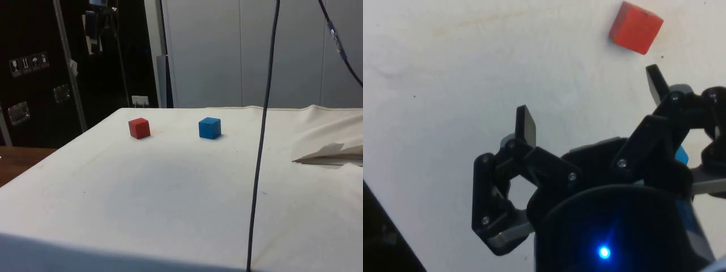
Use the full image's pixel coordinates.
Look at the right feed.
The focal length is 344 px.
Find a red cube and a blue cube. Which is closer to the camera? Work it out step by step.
Red cube: at (636, 27), depth: about 44.5 cm
Blue cube: at (682, 154), depth: about 55.1 cm
Compare the depths: 44.5 < 55.1
Closer: red cube
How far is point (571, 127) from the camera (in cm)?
57.8
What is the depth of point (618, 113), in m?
0.563
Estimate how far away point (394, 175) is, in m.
0.637
